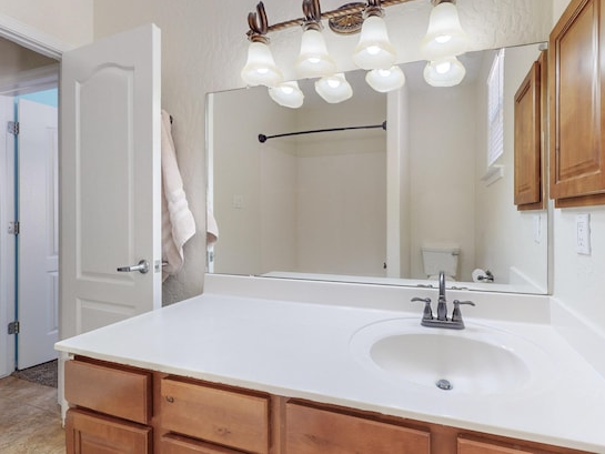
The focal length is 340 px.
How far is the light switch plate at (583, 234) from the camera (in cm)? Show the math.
Endpoints: (583, 213), (583, 255)
True size ≈ 10.7 cm
Apparent size = 255 - 213 = 42 px
Depth = focal length × true size / apparent size = 340 × 10.7 / 42 = 86.6 cm
